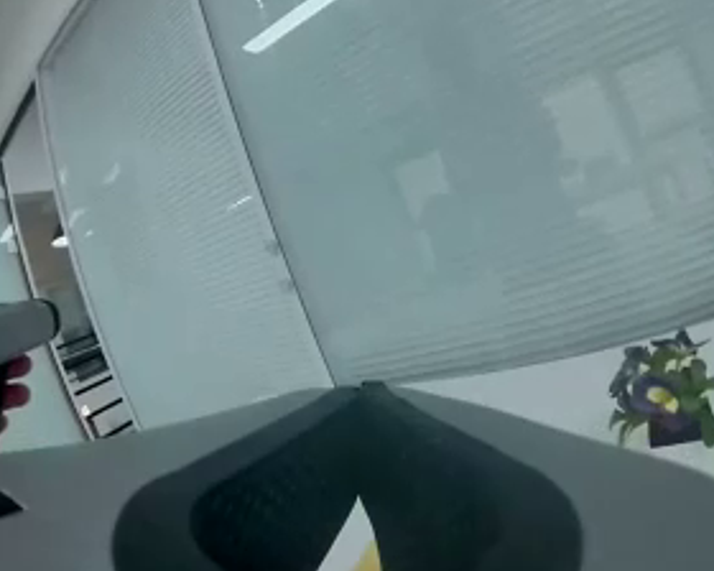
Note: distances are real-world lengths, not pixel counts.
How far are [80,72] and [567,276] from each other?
5.349 ft

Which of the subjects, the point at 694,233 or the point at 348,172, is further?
the point at 348,172

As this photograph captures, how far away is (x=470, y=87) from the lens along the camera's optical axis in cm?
58.5

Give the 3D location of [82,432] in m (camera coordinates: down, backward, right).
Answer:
(0.874, -1.895, -1.487)

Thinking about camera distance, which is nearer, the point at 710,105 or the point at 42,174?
the point at 710,105

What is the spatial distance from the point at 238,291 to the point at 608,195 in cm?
84.7

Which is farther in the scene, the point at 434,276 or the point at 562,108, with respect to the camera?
the point at 434,276

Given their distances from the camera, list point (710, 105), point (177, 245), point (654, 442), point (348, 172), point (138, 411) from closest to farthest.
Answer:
1. point (654, 442)
2. point (710, 105)
3. point (348, 172)
4. point (177, 245)
5. point (138, 411)

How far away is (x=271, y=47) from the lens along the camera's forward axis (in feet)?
2.379

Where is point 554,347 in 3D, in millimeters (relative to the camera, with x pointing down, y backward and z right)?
(124, -669, 356)

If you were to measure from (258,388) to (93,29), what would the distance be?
4.352 ft

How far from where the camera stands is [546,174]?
1.905 ft

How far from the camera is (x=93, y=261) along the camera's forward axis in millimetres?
1304

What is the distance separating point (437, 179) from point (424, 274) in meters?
0.183

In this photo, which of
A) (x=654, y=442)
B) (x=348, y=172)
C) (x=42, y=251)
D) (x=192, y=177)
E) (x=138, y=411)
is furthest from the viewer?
(x=42, y=251)

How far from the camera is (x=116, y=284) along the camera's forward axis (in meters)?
1.259

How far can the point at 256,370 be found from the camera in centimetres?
103.8

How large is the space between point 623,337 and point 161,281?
3.866 ft

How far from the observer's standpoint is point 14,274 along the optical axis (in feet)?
5.723

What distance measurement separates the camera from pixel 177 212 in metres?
1.003

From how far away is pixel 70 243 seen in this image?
1.366 meters

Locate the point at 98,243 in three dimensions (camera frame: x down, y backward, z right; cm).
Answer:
(-11.5, -125.2, -94.0)

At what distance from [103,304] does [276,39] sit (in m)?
1.186
